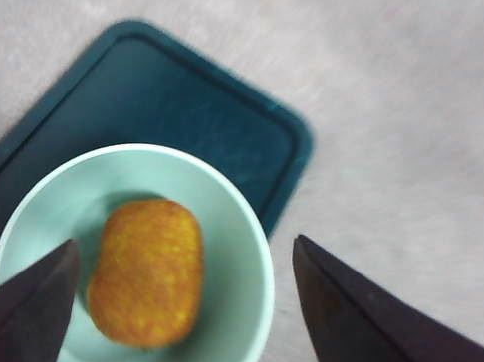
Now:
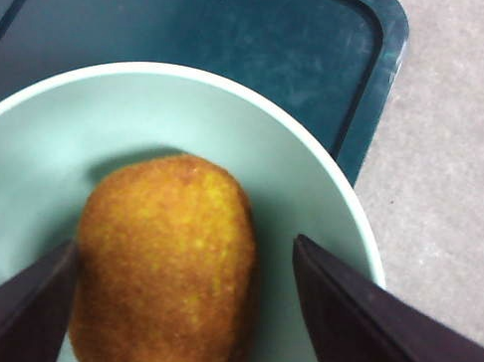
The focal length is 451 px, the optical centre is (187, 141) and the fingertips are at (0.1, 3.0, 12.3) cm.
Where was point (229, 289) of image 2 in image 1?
[192, 276]
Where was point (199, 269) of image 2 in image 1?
[175, 263]
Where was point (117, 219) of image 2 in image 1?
[129, 231]
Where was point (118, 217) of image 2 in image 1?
[130, 230]
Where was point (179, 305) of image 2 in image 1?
[163, 282]
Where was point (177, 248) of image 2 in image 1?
[163, 250]
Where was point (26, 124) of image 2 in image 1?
[76, 174]
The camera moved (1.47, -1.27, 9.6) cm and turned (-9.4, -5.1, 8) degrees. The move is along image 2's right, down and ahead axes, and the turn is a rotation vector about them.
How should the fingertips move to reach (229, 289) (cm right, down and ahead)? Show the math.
Match in image 1: (192, 276)
Lens distortion: small
Corrected for the turn = (192, 276) rotated by (9.4, 5.1, -8) degrees = (245, 195)
Shift in y = 195 − 289 = -94 px
Pixels from centre = 195 − 141 = 54 px
Depth = (focal length × move down − pixels from centre × move ahead) ÷ shift = (451 × (-1.27) − 54 × 9.6) ÷ (-94) = (-572.77 − 518.4) ÷ (-94) = -1091.17 ÷ (-94) = 11.6 cm
Right of the camera = (x − centre x) × depth ÷ focal length = (229 − 187) × 11.6 ÷ 451 = 1.1 cm
Down from the camera = (y − centre y) × depth ÷ focal length = (289 − 141) × 11.6 ÷ 451 = 3.8 cm
From the fingertips = (right, down, depth) − fingertips = (1.1, 3.8, 11.6) − (0.1, 3.0, 12.3) = (1.0, 0.8, -0.7) cm
Between the fingers? yes
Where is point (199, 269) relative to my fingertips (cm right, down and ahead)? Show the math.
Match in image 1: (175, 263)
Lens distortion: small
Corrected for the turn = (175, 263) rotated by (9.4, 5.1, -8) degrees = (226, 184)
Shift in y = 184 − 269 = -85 px
Pixels from centre = 184 − 141 = 43 px
Depth = (focal length × move down − pixels from centre × move ahead) ÷ shift = (451 × (-1.27) − 43 × 9.6) ÷ (-85) = (-572.77 − 412.8) ÷ (-85) = -985.57 ÷ (-85) = 11.6 cm
Right of the camera = (x − centre x) × depth ÷ focal length = (199 − 187) × 11.6 ÷ 451 = 0.3 cm
Down from the camera = (y − centre y) × depth ÷ focal length = (269 − 141) × 11.6 ÷ 451 = 3.3 cm
From the fingertips = (right, down, depth) − fingertips = (0.3, 3.3, 11.6) − (0.1, 3.0, 12.3) = (0.2, 0.3, -0.7) cm
Between the fingers? yes
